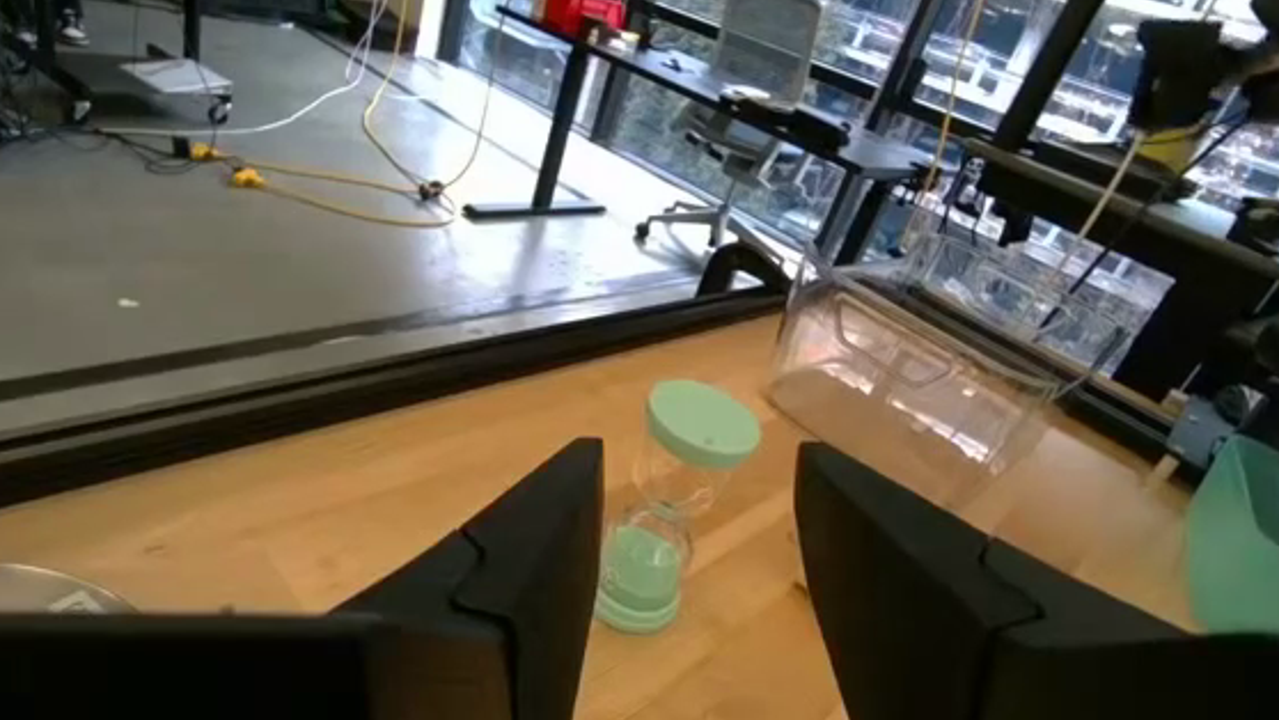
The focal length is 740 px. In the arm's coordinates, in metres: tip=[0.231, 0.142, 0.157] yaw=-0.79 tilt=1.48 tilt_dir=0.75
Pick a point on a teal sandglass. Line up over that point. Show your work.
Teal sandglass: at (663, 505)
Going straight down, the gripper lands: below the picture
Gap right in the picture ≈ 0.040 m
Gap up in the picture ≈ 0.143 m
Picture right, in the arm's axes = (cos(yaw), sin(yaw)) = (cos(-0.79), sin(-0.79)) = (0.704, -0.710)
Picture up, in the arm's axes = (-sin(yaw), cos(yaw)) = (0.710, 0.704)
Move = gap right * picture right + gap up * picture up = 0.040 * (0.704, -0.710) + 0.143 * (0.710, 0.704) = (0.130, 0.072) m
Target = tip + move = (0.231, 0.142) + (0.130, 0.072) = (0.361, 0.214) m
Distance to move = sqrt(0.130^2 + 0.072^2) = 0.149 m
Already lined up (within 0.02 m)? 0.149 >= 0.02, so no
